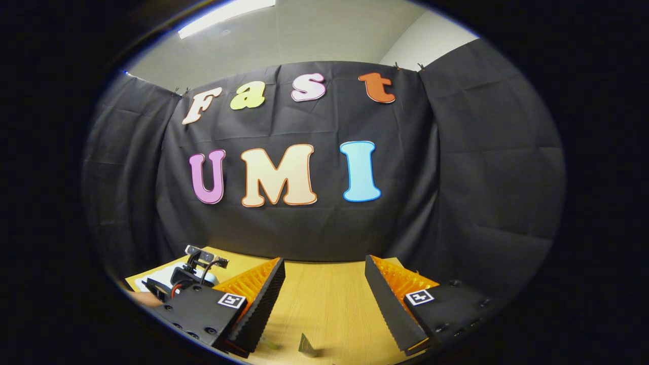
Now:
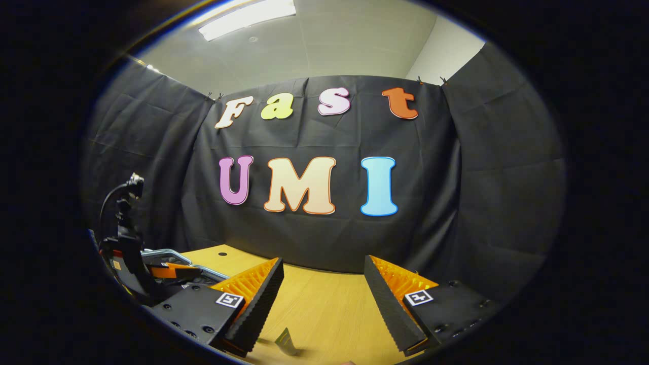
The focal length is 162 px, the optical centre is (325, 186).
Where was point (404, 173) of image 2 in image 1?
[384, 156]
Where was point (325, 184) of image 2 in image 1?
[304, 173]
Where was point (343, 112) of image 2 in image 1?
[318, 98]
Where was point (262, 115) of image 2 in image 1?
[232, 106]
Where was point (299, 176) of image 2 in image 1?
[276, 167]
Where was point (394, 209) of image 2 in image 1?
[377, 193]
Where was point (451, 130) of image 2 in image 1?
[428, 113]
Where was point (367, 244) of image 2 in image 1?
[353, 231]
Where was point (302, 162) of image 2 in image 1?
[278, 151]
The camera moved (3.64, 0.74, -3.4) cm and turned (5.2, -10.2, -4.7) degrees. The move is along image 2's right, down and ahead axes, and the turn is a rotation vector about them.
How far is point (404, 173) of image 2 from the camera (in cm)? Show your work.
Match in image 1: (384, 156)
Lens distortion: too large to triangulate
Estimated depth ≈ 67.7 cm
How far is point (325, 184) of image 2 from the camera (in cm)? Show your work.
Match in image 1: (304, 173)
Lens distortion: small
Corrected for the turn = (304, 173) rotated by (-5.2, 10.2, 4.7) degrees = (333, 187)
Parallax in x = 333 − 325 = 8 px, too small to triangulate
Estimated depth ≈ 73.0 cm
